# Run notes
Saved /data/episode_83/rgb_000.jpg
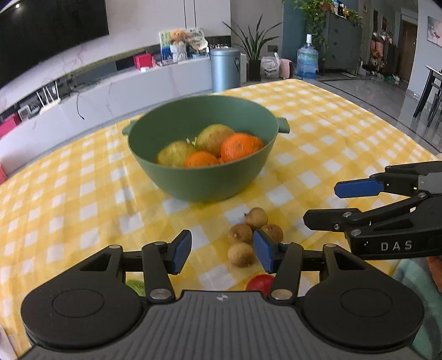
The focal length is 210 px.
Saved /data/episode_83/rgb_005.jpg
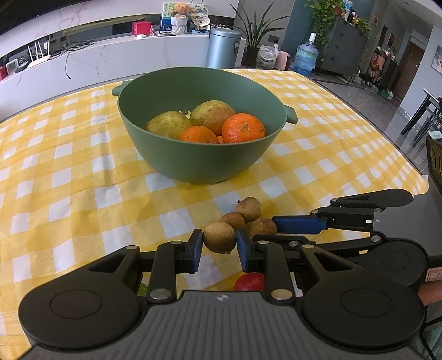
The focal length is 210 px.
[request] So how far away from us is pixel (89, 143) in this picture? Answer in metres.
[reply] 0.250 metres
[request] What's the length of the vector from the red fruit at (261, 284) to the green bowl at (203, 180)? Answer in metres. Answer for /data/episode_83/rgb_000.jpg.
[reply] 0.112 metres
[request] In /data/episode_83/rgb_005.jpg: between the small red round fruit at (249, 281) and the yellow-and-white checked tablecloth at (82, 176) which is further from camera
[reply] The yellow-and-white checked tablecloth
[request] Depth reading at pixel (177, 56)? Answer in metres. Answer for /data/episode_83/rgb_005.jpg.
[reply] 1.413 metres
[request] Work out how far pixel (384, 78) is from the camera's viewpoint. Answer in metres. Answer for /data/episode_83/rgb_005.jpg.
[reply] 3.393 metres
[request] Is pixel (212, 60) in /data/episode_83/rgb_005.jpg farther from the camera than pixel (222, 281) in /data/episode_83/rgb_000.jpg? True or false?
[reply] True
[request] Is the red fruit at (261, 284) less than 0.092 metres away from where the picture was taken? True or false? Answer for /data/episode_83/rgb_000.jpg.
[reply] False
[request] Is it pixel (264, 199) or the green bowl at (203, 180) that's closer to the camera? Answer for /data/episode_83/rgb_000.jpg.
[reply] The green bowl at (203, 180)
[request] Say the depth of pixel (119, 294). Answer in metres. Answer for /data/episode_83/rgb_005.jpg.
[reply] 0.056 metres
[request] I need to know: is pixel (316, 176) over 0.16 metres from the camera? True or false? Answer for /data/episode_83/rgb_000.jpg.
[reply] True
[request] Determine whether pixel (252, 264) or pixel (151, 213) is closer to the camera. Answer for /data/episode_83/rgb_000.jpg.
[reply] Pixel (252, 264)
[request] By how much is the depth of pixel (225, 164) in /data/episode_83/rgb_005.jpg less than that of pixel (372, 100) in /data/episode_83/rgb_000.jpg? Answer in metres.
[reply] 1.625 metres
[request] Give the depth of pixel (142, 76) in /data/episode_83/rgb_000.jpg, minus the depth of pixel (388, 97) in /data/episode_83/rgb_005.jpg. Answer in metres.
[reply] -2.194 metres
